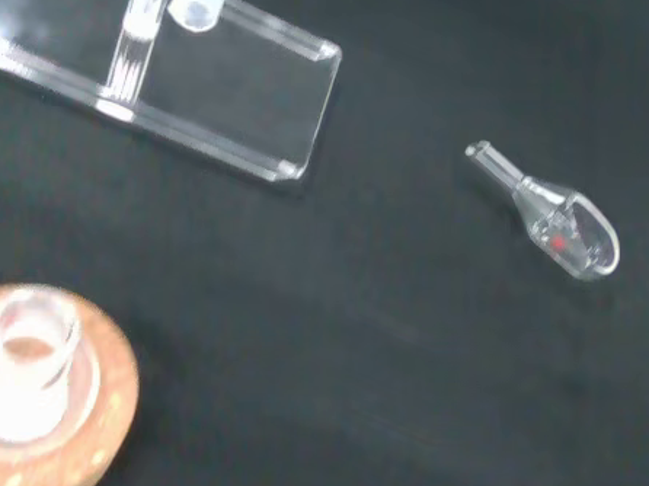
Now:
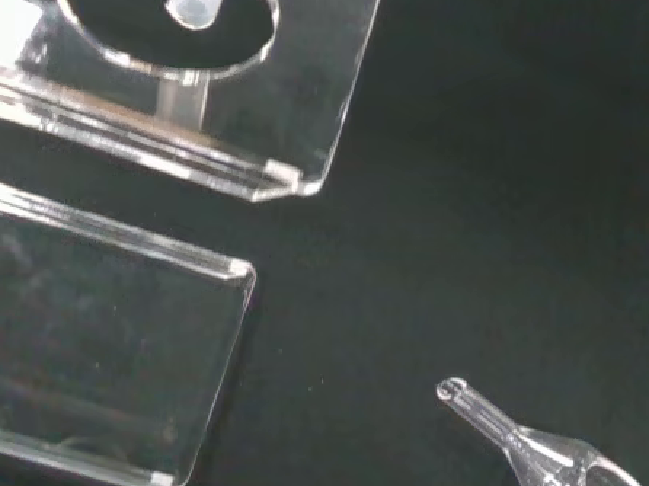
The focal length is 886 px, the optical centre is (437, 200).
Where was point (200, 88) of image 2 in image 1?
out of view
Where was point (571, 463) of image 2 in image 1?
[561, 201]
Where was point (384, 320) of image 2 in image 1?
[427, 105]
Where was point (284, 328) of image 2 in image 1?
[358, 96]
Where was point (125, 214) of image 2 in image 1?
[245, 5]
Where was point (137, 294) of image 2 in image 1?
[258, 56]
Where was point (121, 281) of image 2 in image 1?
[246, 46]
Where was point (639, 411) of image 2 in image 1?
[605, 192]
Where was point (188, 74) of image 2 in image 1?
out of view
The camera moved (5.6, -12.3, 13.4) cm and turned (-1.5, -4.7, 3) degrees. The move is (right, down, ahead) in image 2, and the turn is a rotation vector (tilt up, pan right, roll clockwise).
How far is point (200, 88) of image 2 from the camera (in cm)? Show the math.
Match in image 1: out of view, so can't triangulate
Depth ≈ 18.4 cm
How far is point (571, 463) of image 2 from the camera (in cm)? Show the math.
Match in image 1: (561, 201)
Lens distortion: small
Corrected for the turn = (561, 201) rotated by (1.5, 4.7, -3) degrees = (635, 169)
Shift in y = 169 - 463 = -294 px
Pixels from centre = 169 - 200 = -31 px
Depth = (focal length · move down - pixels from centre · move ahead) / shift = (886 · (-12.3) - (-31) · 13.4) / (-294) = (-10897.8 - (-415.4)) / (-294) = -10482.4 / (-294) = 35.7 cm
